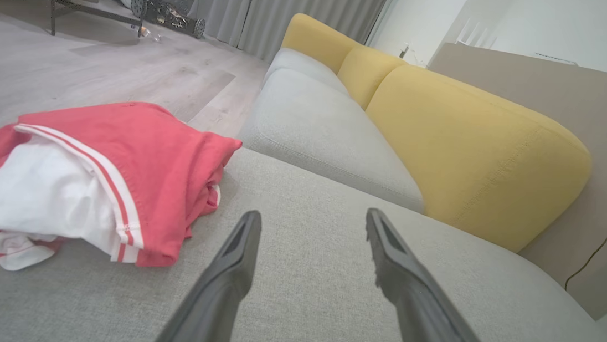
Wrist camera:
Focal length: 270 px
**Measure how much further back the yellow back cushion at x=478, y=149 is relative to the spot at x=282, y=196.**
35.6 centimeters

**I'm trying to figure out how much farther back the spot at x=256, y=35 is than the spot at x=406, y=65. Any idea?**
192.5 centimeters

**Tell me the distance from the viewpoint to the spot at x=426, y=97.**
112.1 centimeters

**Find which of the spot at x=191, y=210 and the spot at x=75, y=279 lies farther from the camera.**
The spot at x=191, y=210

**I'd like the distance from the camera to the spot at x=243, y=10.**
334.4 centimeters

